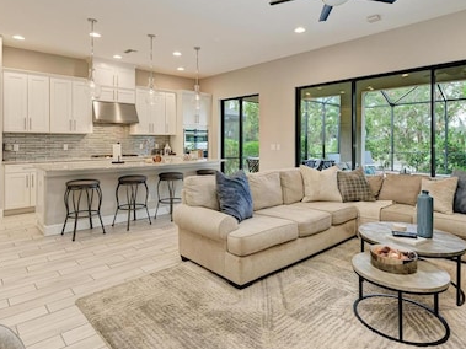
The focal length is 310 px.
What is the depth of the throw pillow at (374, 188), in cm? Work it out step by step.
Edge pixels: (374, 174), (374, 200)
True span ≈ 36.2 cm
Apparent span = 200 - 174 = 26 px
Distance = focal length * true span / apparent span = 310 * 36.2 / 26 = 431.6 cm
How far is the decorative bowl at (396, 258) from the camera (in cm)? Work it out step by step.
Edge pixels: (369, 254), (417, 265)
True span ≈ 33.8 cm
Apparent span = sqrt((417 - 369)^2 + (265 - 254)^2) = 49 px
Distance = focal length * true span / apparent span = 310 * 33.8 / 49 = 213.8 cm
